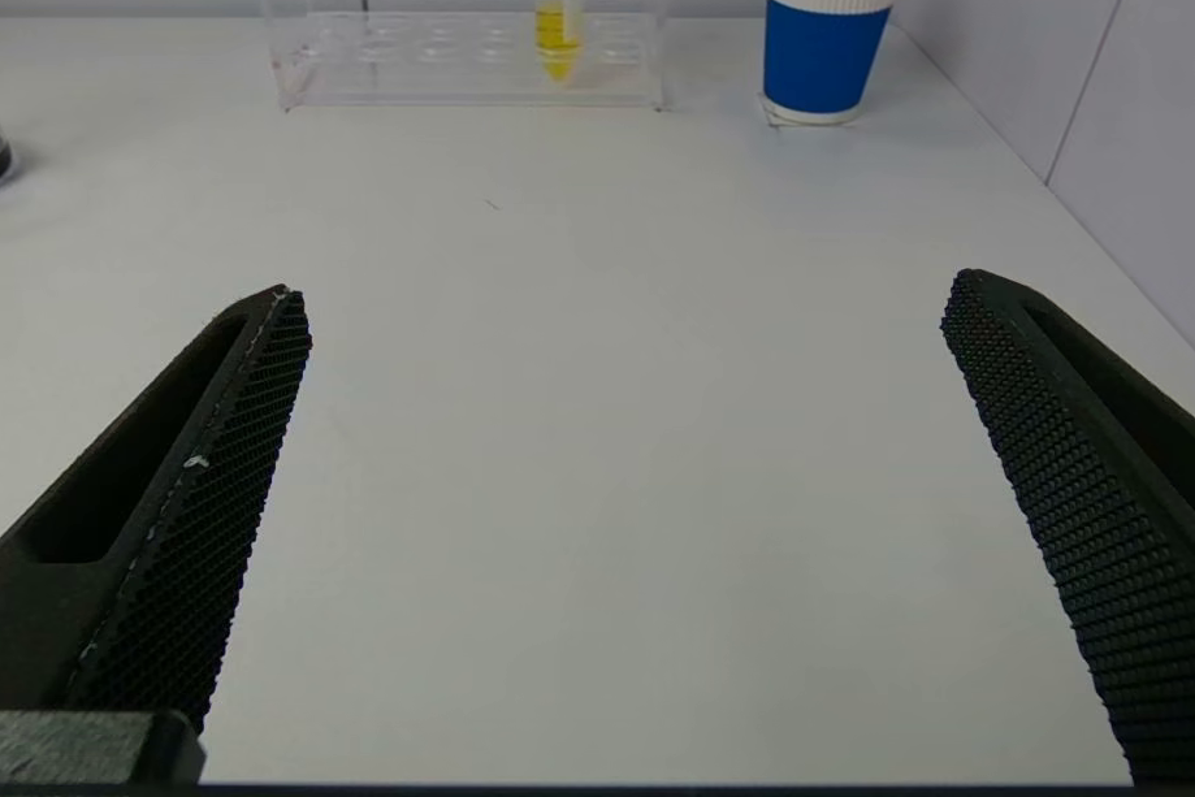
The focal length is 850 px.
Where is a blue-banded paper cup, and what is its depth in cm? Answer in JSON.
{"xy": [830, 5], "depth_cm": 45.1}
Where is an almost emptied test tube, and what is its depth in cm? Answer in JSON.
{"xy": [570, 40], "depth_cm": 50.2}
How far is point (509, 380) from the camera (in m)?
0.326
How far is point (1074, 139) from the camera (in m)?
0.422
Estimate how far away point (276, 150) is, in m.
0.478
